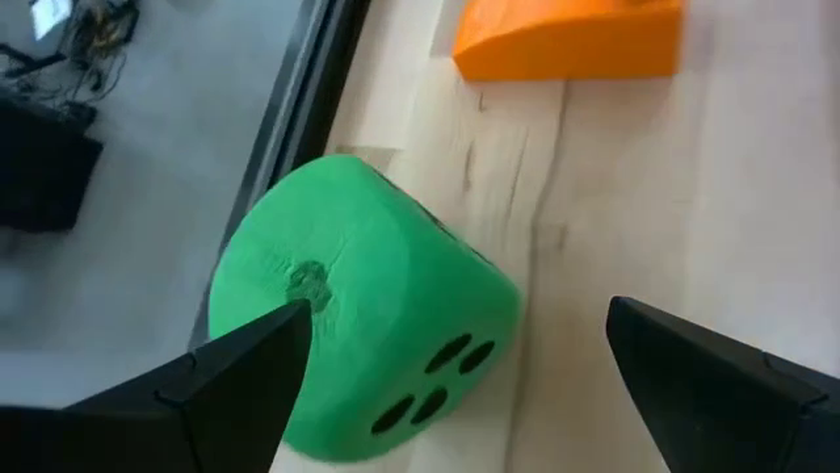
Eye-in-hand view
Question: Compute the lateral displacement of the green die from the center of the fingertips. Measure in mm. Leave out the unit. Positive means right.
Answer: -25

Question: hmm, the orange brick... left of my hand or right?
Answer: right

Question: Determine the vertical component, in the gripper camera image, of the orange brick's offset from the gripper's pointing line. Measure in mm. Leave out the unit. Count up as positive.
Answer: 73

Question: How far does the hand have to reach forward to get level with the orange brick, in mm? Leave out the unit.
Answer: 82

